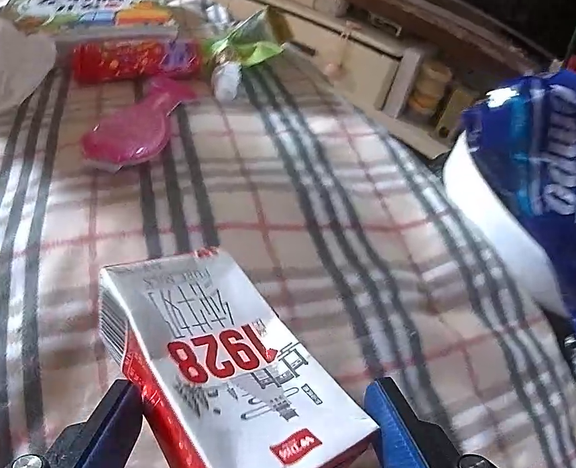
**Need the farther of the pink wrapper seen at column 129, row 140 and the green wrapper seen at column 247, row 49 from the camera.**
green wrapper

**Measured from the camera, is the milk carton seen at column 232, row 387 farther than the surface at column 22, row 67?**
No.

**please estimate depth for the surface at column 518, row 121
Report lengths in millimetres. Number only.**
123

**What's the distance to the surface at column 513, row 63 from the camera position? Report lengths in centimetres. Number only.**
93.0

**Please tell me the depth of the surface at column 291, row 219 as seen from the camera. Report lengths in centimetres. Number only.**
20.3

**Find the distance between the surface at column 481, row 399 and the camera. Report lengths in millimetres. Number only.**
161

